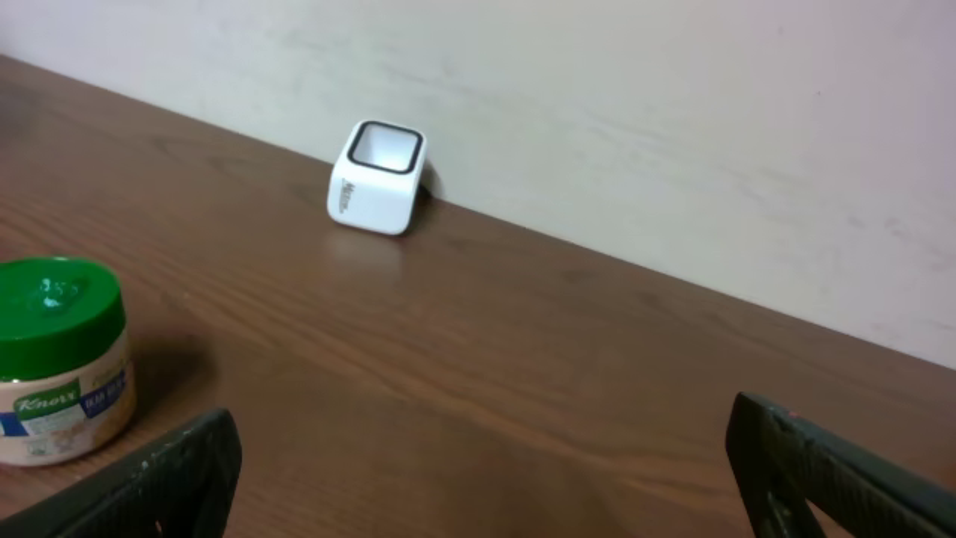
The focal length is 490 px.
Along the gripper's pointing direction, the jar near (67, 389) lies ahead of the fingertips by 10 cm.
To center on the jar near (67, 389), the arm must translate left.
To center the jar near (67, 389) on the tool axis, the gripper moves 18 cm left and 7 cm down.
